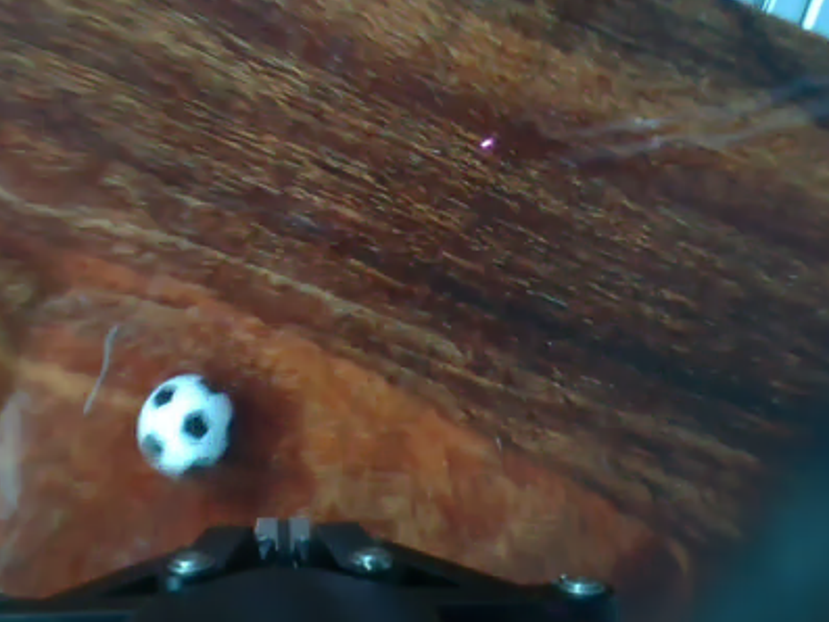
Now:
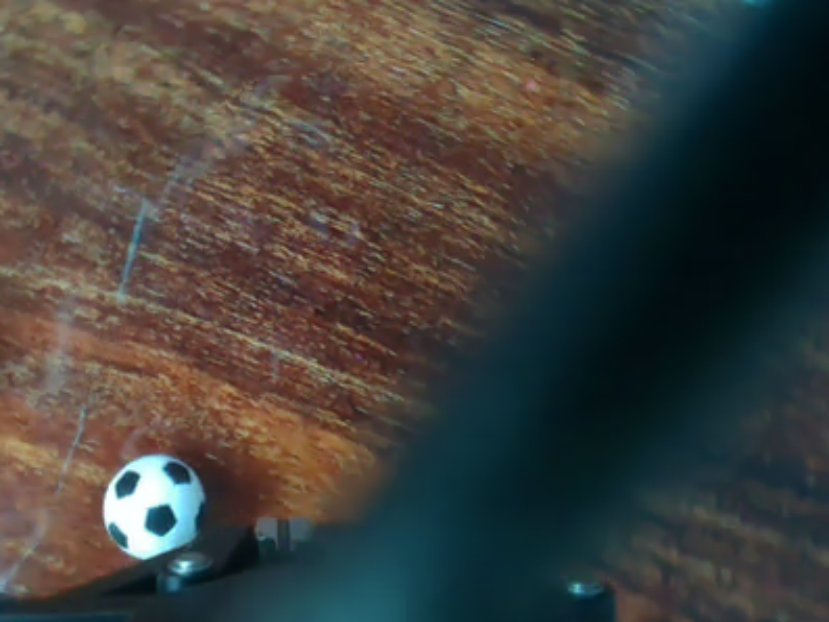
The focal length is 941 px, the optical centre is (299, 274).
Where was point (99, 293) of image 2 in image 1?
[137, 231]
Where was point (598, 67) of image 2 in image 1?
[566, 31]
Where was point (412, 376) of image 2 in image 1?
[418, 307]
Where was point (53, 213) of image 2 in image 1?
[97, 160]
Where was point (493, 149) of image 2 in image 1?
[482, 101]
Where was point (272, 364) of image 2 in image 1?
[292, 296]
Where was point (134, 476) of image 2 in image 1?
[171, 388]
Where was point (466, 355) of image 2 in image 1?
[465, 286]
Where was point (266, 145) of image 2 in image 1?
[286, 99]
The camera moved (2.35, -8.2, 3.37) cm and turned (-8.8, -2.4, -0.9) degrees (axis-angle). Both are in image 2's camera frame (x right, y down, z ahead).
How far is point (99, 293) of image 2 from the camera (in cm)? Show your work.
Match in image 1: (137, 231)
Lens distortion: small
Without the rotation = (137, 231) rotated by (8.8, 2.4, 0.9) degrees = (177, 82)
Shift in y = 82 − 293 = -211 px
Pixels from centre = 82 − 274 = -192 px
Depth = (focal length × move down − pixels from centre × move ahead) / shift = (941 × (-8.2) − (-192) × 3.37) / (-211) = (-7716.2 − (-647.04)) / (-211) = -7069.16 / (-211) = 33.5 cm
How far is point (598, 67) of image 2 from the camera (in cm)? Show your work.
Match in image 1: (566, 31)
Lens distortion: small
Without the rotation = (566, 31) rotated by (8.8, 2.4, 0.9) degrees = (630, -130)
Shift in y = -130 − 67 = -197 px
Pixels from centre = -130 − 274 = -404 px
Depth = (focal length × move down − pixels from centre × move ahead) / shift = (941 × (-8.2) − (-404) × 3.37) / (-197) = (-7716.2 − (-1361.48)) / (-197) = -6354.72 / (-197) = 32.3 cm
